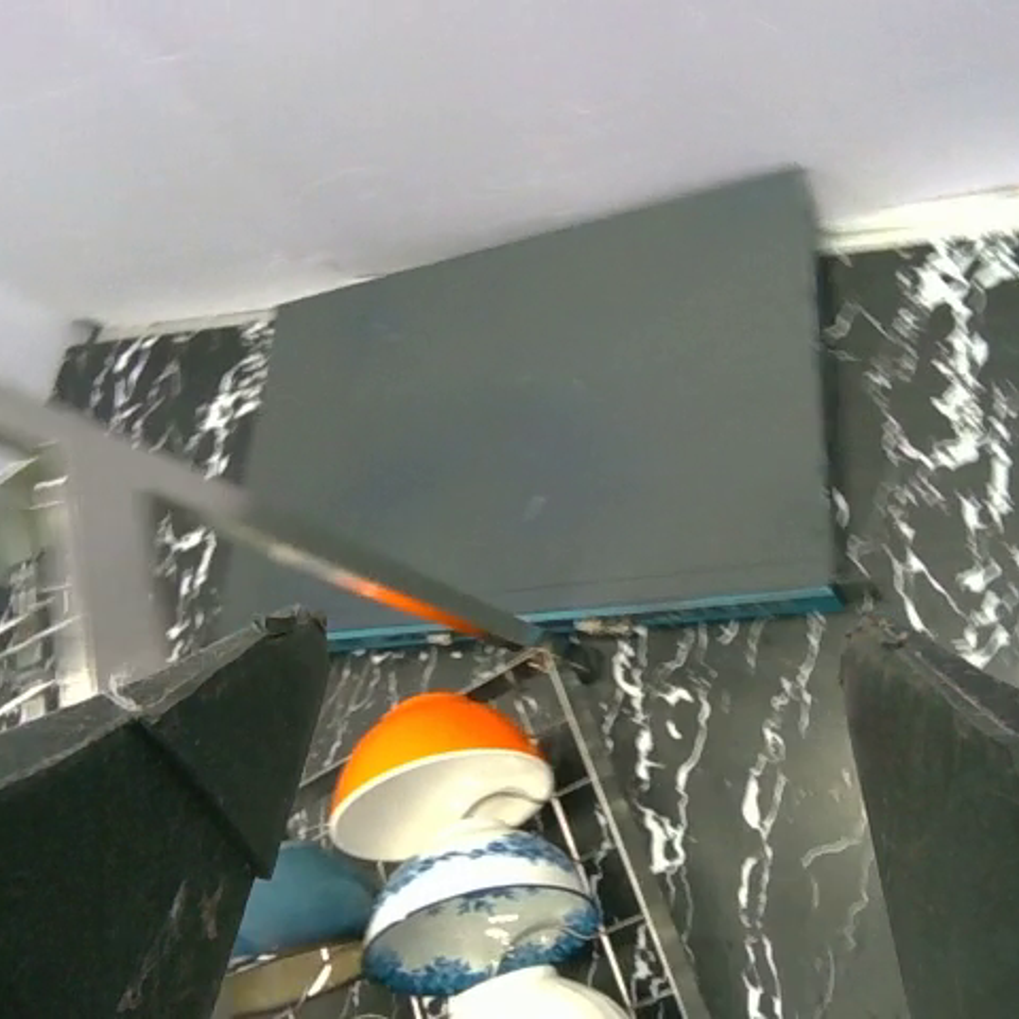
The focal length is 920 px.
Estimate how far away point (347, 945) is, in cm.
49.1
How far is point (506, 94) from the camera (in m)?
0.574
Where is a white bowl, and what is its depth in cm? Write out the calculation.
Position in the image: (482, 907)
Opposite edges: (367, 939), (580, 874)
Span in pixels = √((580 − 367)² + (939 − 874)²) = 223 px
Physical span ≈ 10.6 cm
Depth = focal length × physical span / span in pixels = 920 × 10.6 / 223 = 43.7 cm
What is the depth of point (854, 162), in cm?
58.6
